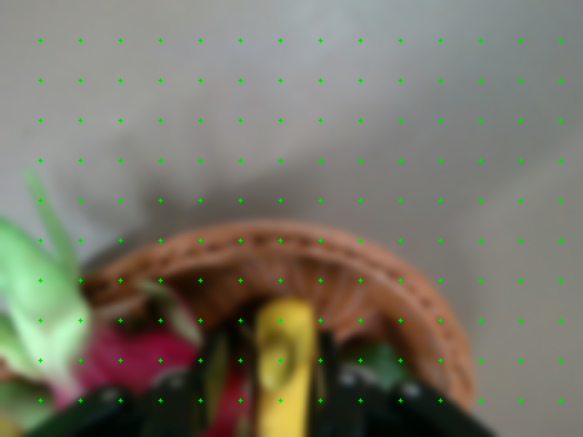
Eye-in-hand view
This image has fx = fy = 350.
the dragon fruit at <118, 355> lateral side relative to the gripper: left
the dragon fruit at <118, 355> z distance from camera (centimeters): 16.7
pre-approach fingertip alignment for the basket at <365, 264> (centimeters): 4.8 right, 3.5 up
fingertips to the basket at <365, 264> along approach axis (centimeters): 2.2
